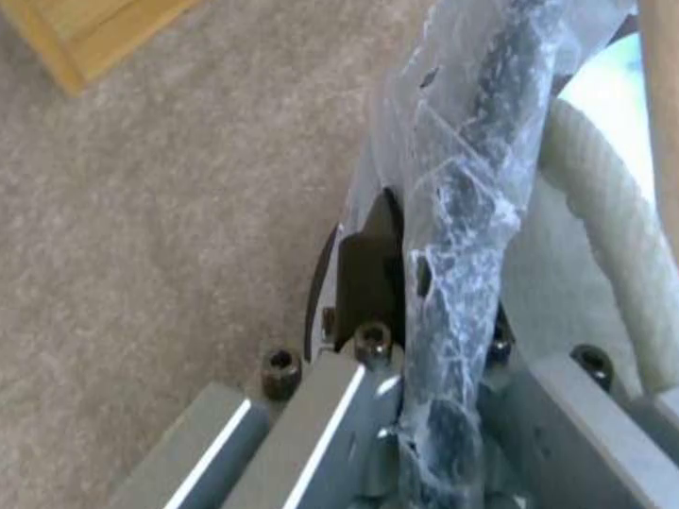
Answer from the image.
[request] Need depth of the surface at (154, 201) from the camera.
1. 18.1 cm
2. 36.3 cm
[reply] 2.
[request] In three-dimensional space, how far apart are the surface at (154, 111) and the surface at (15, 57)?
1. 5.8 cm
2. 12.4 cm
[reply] 2.
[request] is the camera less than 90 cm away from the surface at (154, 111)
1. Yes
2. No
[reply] 1.
